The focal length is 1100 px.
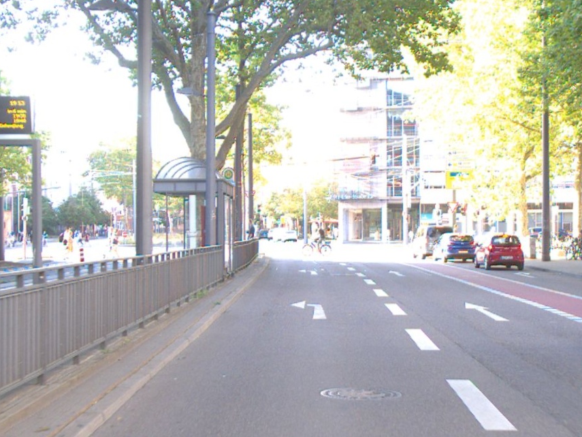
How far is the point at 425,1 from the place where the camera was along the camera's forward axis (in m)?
41.6

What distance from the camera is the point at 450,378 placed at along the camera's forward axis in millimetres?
11575

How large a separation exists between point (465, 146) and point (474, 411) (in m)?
58.9

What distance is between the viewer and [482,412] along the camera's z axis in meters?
9.43

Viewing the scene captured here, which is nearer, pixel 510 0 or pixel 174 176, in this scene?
pixel 174 176

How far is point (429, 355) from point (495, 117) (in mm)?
46318

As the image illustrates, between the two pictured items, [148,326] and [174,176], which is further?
[174,176]

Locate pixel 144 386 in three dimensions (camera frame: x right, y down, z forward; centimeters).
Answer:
(-141, 154, 1066)

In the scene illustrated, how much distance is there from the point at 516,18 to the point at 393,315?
37846 mm

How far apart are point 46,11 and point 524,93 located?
2206 centimetres

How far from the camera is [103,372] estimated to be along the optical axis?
11.2 metres

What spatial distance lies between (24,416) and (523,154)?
65.0 meters

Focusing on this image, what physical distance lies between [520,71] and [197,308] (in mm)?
30592

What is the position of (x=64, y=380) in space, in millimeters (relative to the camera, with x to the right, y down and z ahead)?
(-2021, 1377, 9894)

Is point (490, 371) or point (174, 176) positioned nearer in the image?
point (490, 371)

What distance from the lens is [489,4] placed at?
58276 mm

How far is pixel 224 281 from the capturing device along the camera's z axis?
95.8ft

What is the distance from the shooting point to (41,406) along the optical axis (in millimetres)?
8699

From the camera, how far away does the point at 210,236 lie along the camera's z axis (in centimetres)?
2812

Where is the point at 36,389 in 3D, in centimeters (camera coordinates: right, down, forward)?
(-212, 135, 924)

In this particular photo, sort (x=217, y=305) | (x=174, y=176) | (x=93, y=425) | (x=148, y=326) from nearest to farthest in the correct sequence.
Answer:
(x=93, y=425) → (x=148, y=326) → (x=217, y=305) → (x=174, y=176)

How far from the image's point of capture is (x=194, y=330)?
53.3 feet

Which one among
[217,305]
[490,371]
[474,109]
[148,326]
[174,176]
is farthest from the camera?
[474,109]
